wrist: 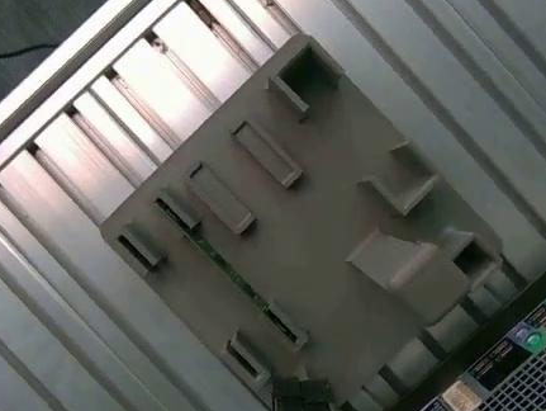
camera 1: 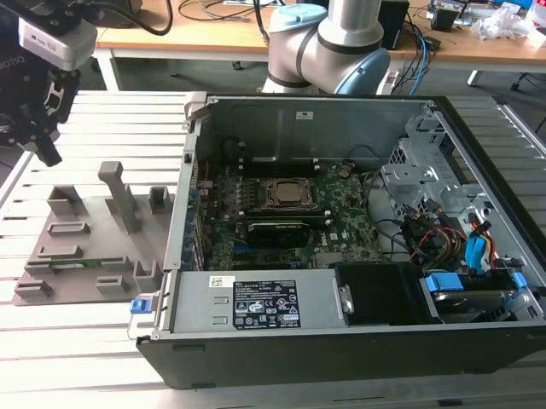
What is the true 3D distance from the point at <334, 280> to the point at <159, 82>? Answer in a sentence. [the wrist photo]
Taking depth into account, the point at <334, 280> and the point at <159, 82> are 193 mm apart.
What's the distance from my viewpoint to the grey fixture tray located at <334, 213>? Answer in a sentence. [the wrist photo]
The grey fixture tray located at <334, 213> lies at roughly 364 mm from the camera.
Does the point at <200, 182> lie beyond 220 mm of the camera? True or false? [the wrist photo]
true
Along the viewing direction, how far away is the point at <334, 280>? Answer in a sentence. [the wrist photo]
Measured from the camera, the point at <334, 280> is 365 mm away.
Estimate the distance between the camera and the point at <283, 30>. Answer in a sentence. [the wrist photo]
The camera sees the point at <283, 30> at a depth of 368 mm.
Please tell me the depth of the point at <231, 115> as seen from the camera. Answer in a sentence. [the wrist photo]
The estimated depth of the point at <231, 115> from the camera is 361 mm.
